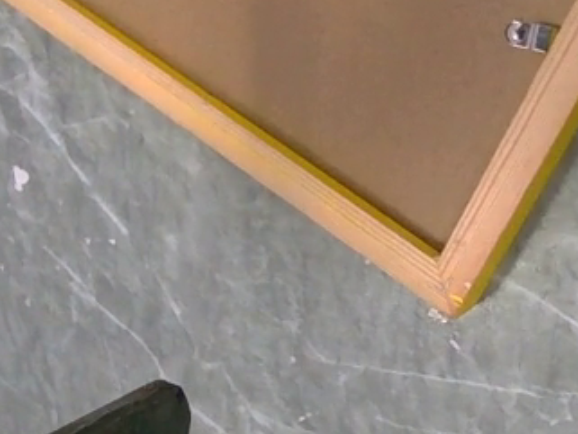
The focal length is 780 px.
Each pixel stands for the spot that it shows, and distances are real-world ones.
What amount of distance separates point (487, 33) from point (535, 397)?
0.415ft

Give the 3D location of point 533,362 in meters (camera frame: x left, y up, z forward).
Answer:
(-0.087, -0.052, 0.264)

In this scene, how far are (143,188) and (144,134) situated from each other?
2.4 cm

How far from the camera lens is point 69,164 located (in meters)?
0.382

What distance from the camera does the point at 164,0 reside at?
1.040 ft

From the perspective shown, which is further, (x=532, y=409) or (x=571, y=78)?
(x=532, y=409)

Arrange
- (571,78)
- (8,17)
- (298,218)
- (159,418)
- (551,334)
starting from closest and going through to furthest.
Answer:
(159,418) < (571,78) < (551,334) < (298,218) < (8,17)

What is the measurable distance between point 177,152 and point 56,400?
0.164 metres

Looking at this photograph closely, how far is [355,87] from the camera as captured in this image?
276 mm

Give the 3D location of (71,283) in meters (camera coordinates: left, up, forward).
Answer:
(0.103, -0.033, 0.398)

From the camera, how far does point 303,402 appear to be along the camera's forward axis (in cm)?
32.8

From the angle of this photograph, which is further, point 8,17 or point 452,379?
point 8,17

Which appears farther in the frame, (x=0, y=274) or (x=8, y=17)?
(x=0, y=274)

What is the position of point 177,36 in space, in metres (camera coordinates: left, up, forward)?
(0.040, 0.067, 0.316)

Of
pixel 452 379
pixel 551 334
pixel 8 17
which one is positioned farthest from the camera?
pixel 8 17

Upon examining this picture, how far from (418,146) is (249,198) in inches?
3.37

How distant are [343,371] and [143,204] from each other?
11.7 cm

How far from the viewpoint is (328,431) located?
0.323 meters

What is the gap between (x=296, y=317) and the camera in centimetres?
32.2

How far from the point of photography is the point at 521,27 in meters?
0.238

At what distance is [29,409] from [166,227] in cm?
15.5

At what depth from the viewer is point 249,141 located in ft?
0.968

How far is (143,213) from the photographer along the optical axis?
1.183 ft
